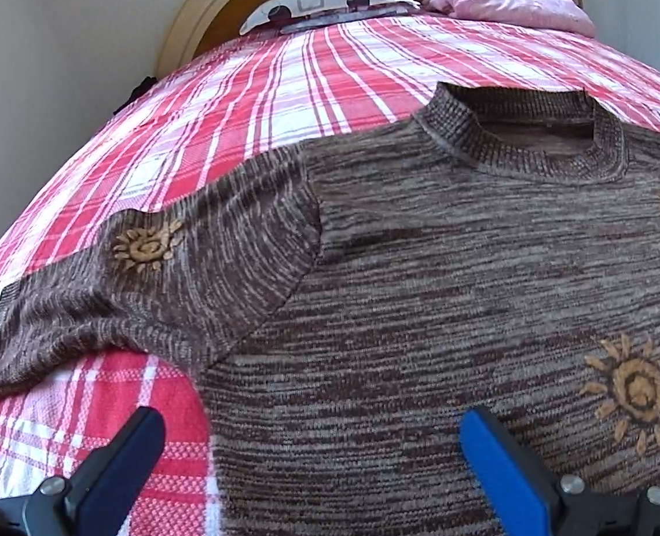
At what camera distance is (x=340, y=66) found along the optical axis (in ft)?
1.598

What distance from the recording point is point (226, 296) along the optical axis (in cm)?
16.4

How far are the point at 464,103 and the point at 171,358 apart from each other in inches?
9.28

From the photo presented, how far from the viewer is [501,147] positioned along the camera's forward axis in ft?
0.661

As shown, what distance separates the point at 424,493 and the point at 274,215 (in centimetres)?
15.2

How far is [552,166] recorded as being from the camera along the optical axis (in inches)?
7.45

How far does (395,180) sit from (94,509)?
199 millimetres

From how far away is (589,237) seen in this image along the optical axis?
14.8 cm

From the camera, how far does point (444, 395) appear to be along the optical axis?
111 millimetres

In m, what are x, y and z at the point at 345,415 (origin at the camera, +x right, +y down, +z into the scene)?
(0.006, 0.050, 0.113)

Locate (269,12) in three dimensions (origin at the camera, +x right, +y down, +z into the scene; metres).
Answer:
(-0.194, -0.912, 0.997)

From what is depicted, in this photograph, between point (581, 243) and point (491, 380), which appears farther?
point (581, 243)

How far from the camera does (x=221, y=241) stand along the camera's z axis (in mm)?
200

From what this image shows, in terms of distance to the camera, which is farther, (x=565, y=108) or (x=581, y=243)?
(x=565, y=108)

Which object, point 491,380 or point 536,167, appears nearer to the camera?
point 491,380

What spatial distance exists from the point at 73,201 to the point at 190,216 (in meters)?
0.238

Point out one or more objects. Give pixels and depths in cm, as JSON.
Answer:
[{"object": "red-and-white plaid bedspread", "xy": [228, 105], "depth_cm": 42.9}, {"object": "brown marled knit sweater", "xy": [466, 284], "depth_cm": 14.1}]

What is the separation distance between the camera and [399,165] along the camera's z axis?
0.677 feet
